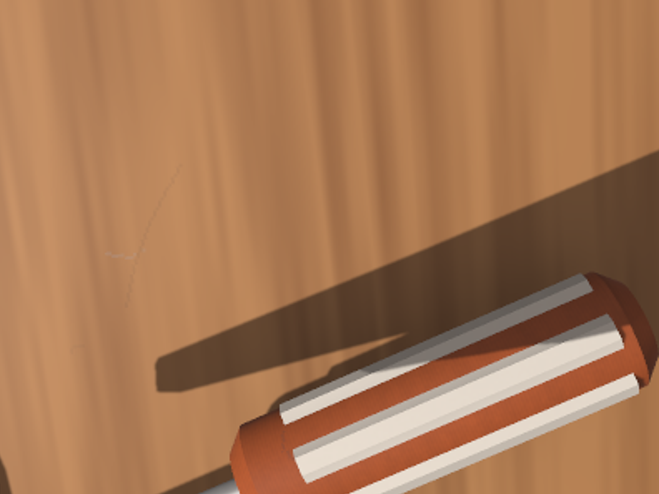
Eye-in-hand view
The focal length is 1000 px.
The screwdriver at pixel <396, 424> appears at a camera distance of 13.9 centimetres.
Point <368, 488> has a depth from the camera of 14.1 centimetres.
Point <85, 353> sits 15.4 centimetres from the camera.
